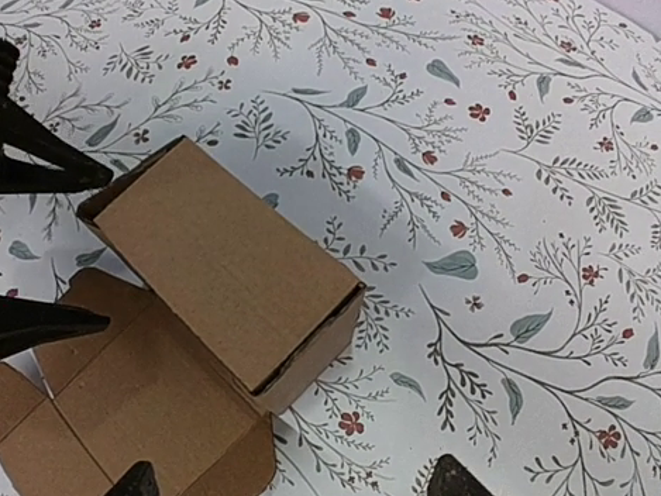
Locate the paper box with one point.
(229, 261)
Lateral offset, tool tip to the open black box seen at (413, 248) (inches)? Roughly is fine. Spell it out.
not in frame
